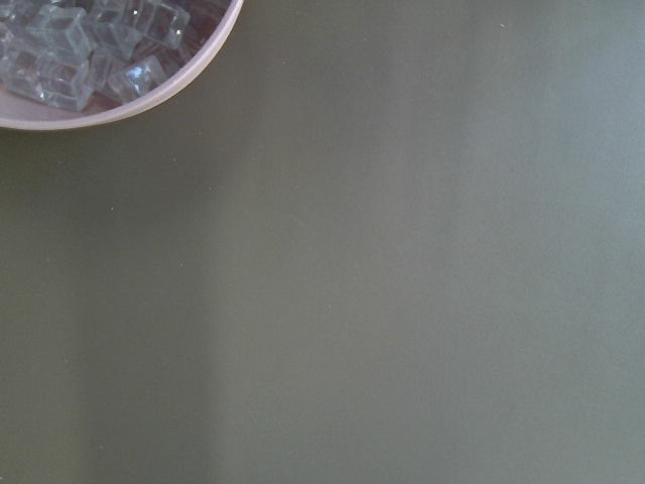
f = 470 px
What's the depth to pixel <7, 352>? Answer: 31.1 centimeters
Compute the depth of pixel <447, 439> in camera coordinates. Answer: 33.9 centimeters
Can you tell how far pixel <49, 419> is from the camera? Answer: 31.8 centimeters
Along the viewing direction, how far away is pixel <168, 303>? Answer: 31.5 centimeters
